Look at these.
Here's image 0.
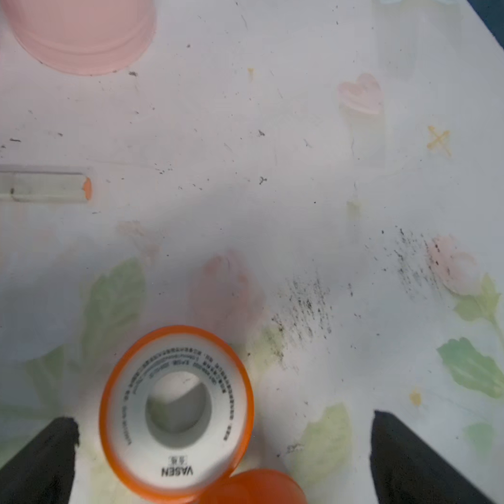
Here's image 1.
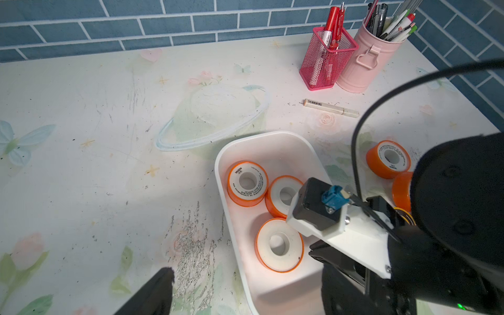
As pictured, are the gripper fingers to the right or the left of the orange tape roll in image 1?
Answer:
Left
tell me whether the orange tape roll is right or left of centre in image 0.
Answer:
Left
